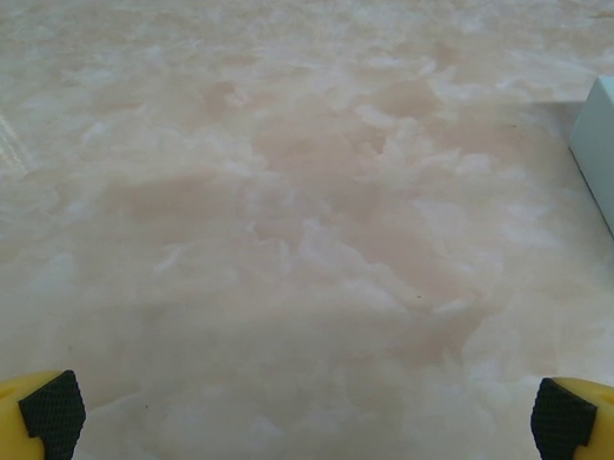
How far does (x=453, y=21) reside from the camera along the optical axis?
0.322 meters

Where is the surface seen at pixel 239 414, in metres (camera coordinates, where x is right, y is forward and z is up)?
(-0.023, 0.158, -0.063)

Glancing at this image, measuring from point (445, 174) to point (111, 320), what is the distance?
0.165 metres

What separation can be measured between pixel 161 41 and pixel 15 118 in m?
0.107

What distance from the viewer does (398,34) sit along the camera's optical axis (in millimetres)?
312

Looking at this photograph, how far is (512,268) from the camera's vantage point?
193 mm

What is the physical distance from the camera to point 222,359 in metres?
0.171

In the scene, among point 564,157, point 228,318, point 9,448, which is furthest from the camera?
point 564,157

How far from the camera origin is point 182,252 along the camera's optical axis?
20.2 cm

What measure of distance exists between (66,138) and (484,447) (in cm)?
24.8

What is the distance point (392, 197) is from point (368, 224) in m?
0.020

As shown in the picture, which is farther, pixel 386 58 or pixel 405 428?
pixel 386 58

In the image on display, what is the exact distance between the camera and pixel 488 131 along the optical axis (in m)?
0.248

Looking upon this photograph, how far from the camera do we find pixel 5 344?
176 millimetres

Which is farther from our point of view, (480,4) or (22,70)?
(480,4)

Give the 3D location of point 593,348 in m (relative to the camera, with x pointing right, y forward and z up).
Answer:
(0.106, 0.170, -0.044)

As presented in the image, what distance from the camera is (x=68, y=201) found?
223 mm

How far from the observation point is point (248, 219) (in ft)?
0.699

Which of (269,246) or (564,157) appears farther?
(564,157)

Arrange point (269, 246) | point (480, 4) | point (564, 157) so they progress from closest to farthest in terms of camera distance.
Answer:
point (269, 246) → point (564, 157) → point (480, 4)

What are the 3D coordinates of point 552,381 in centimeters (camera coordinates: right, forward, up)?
(4.7, 8.8, -2.9)

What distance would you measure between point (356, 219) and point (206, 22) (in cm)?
20.7

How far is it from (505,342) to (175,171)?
0.169 m
